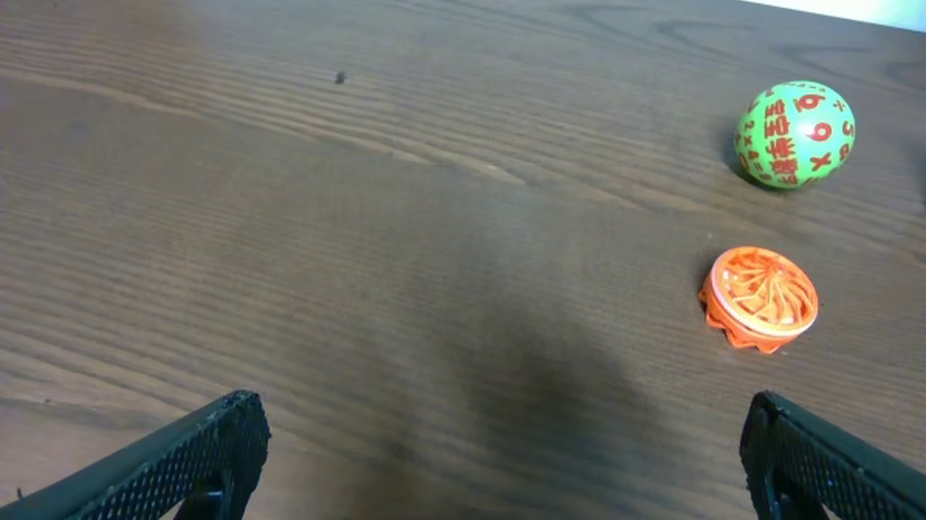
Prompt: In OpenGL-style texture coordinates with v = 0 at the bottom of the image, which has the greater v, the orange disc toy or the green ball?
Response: the green ball

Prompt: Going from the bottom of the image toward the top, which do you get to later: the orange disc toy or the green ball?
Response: the green ball

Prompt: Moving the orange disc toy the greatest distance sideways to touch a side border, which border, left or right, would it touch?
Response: left

